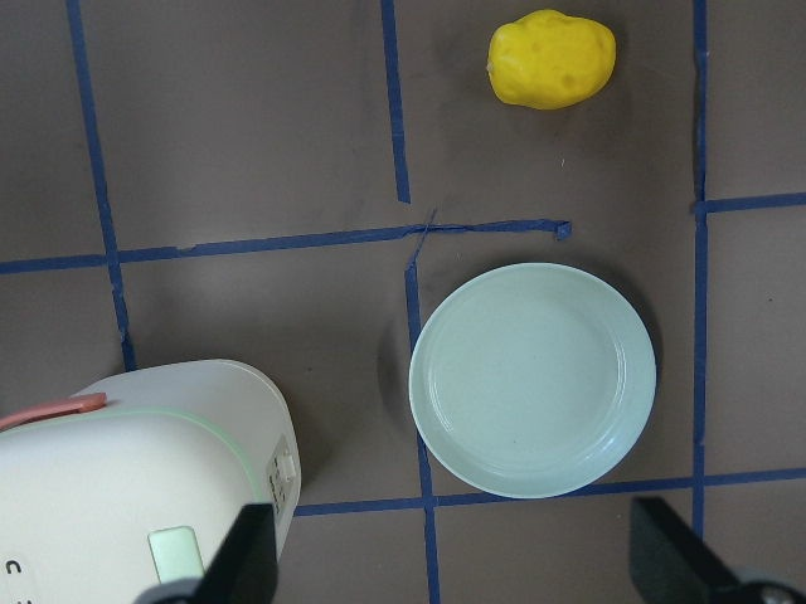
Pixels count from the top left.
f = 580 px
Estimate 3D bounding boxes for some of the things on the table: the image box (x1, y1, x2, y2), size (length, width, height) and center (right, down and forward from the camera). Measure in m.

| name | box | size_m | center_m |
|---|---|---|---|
| yellow bell pepper | [487, 9, 616, 109] | [0.086, 0.063, 0.053] | [0.105, -0.173, 0.423] |
| light green plate | [409, 263, 656, 498] | [0.196, 0.193, 0.020] | [0.107, 0.066, 0.485] |

